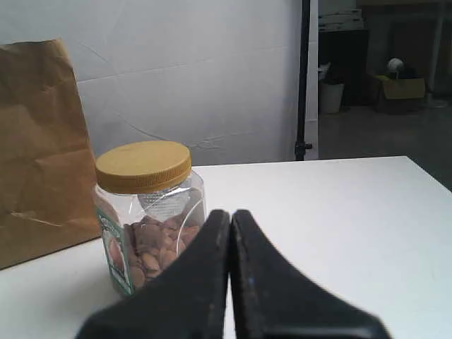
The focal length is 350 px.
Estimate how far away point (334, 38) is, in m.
3.027
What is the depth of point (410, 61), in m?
3.073
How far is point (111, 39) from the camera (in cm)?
82.2
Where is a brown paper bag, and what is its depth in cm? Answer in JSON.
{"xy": [39, 148], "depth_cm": 43.0}
